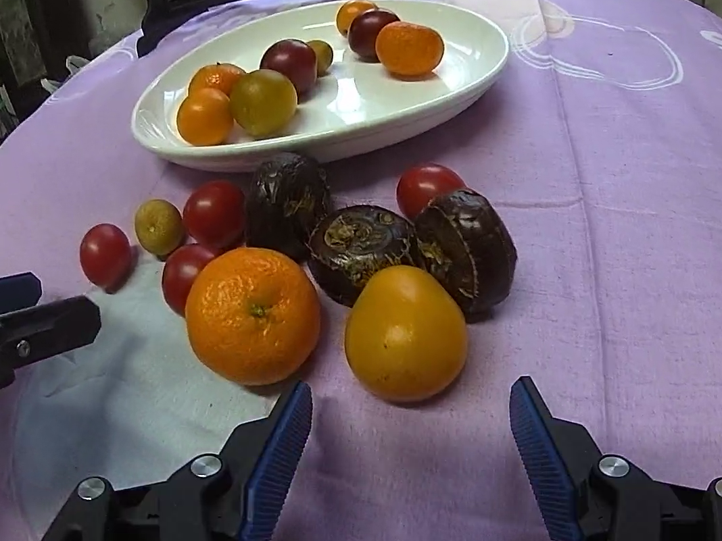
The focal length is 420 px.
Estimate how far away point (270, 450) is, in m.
0.08
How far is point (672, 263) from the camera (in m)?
0.15
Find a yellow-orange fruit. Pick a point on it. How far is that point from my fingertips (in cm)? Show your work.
Where the fingertips would meet: at (415, 394), depth ≈ 12.9 cm
Yellow-orange fruit: at (407, 333), depth ≈ 11.4 cm
Ahead = object depth − fingertip depth = 11.4 − 12.9 = -1.5 cm
Right of the fingertips ≈ -0.2 cm
Down from the fingertips ≈ -2.2 cm
Straight-line distance = √(ahead² + right² + down²) = √((-1.5)² + (-0.2)² + (-2.2)²) = 2.7 cm
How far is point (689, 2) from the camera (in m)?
0.38
